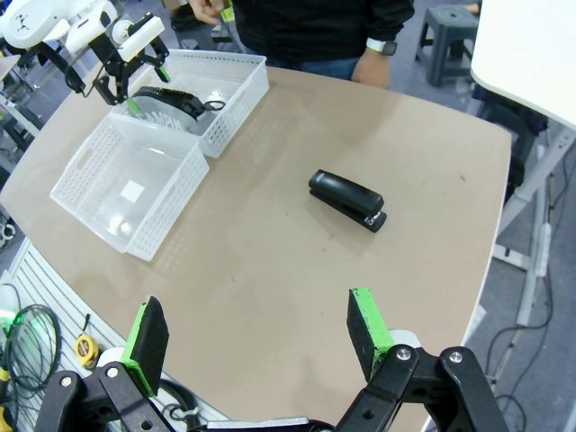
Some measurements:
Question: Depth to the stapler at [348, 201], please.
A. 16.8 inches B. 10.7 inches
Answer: A

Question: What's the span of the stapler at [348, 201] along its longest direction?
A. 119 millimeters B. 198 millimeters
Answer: A

